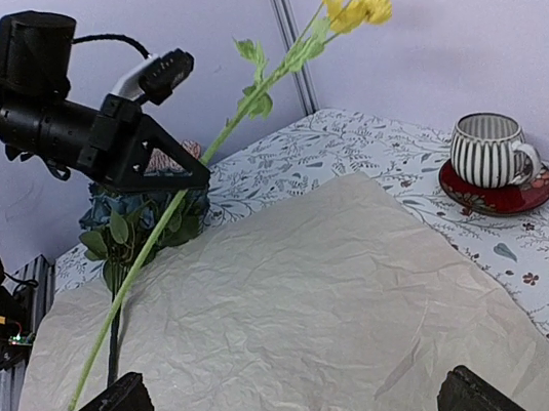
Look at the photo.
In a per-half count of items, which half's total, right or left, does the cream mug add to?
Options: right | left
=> right
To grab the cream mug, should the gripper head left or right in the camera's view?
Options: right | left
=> right
